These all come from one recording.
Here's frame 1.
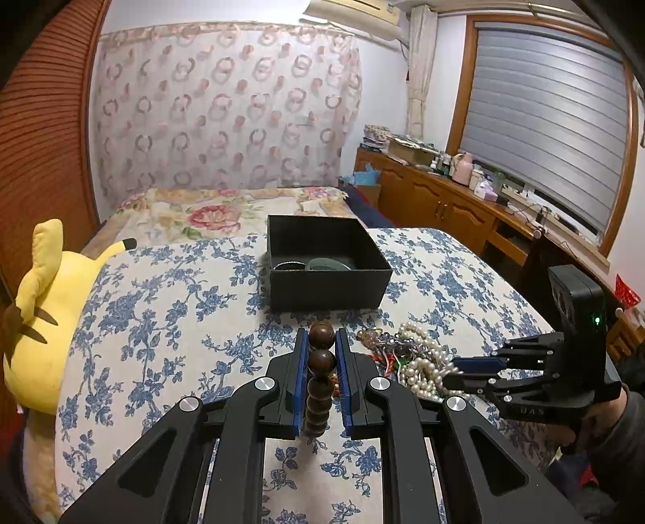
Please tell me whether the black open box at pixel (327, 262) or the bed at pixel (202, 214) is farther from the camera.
That's the bed.
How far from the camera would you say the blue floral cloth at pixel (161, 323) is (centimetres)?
About 21.9cm.
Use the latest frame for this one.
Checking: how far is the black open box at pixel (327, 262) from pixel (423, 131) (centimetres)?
About 220.7cm.
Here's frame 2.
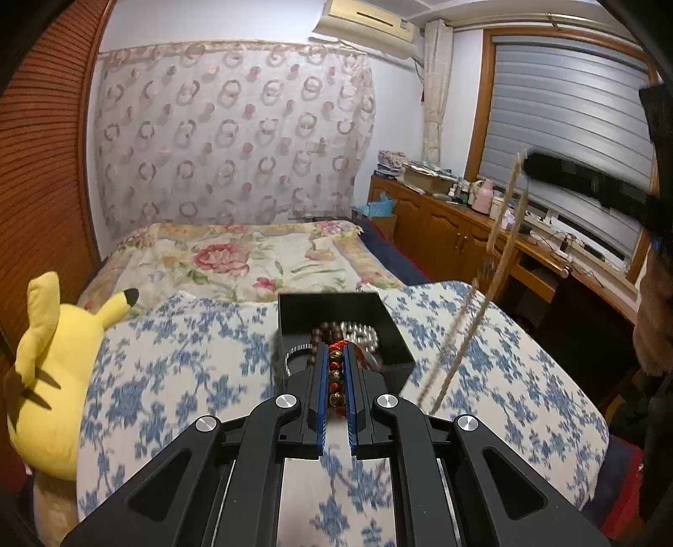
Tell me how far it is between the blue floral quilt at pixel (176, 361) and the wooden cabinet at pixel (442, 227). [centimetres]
That's roughly 167.5cm.
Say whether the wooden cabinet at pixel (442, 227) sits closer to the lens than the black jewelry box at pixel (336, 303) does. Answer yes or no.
No
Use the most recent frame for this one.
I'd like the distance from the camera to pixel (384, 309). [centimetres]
Somewhere near 31.2cm.
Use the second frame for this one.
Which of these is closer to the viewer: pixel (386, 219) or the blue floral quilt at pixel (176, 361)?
The nearer one is the blue floral quilt at pixel (176, 361).
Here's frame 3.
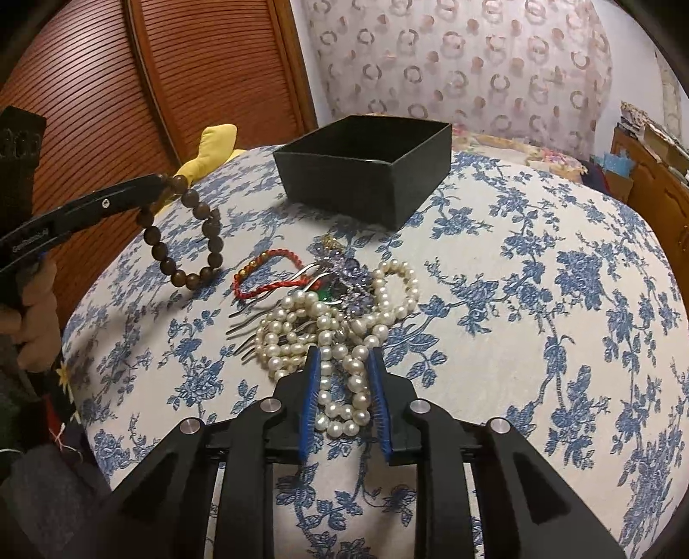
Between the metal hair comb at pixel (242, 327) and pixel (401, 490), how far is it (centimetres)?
Close to 13.4cm.
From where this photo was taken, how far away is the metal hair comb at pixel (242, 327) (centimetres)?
16.4cm.
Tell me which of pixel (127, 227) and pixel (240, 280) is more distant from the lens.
pixel (127, 227)
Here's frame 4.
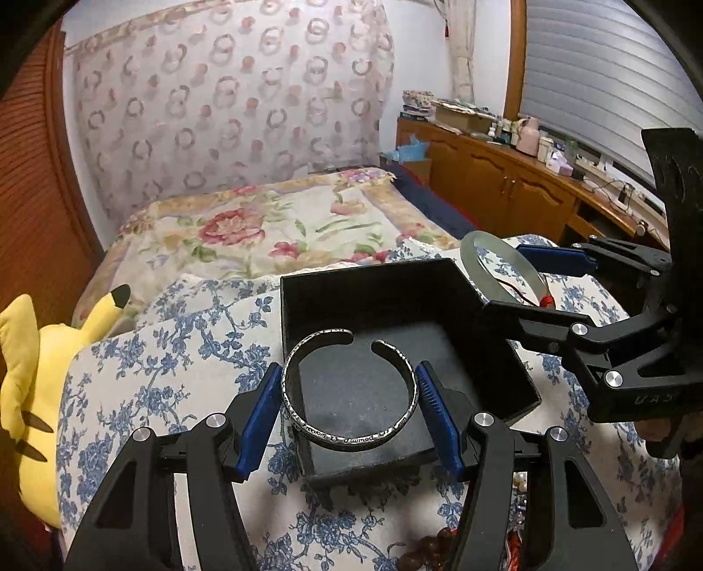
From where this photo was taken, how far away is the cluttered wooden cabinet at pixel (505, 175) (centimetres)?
That's 117.8cm.
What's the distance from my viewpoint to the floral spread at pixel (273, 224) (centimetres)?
I'd say 90.4cm.
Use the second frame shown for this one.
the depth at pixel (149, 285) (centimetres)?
Maybe 75.2cm.
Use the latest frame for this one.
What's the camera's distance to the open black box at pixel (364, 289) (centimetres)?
Looks like 19.5cm.
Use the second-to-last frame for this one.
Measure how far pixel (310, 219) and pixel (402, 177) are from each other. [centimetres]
Just about 9.3cm.
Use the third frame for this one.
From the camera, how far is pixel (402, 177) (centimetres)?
Looks like 17.2cm.
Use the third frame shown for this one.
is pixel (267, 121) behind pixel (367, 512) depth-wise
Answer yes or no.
Yes
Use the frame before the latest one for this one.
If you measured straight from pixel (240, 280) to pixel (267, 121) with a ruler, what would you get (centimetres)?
Straight line: 114.1cm.
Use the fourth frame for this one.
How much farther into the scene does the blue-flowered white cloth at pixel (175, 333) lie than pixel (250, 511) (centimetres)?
9.1cm.
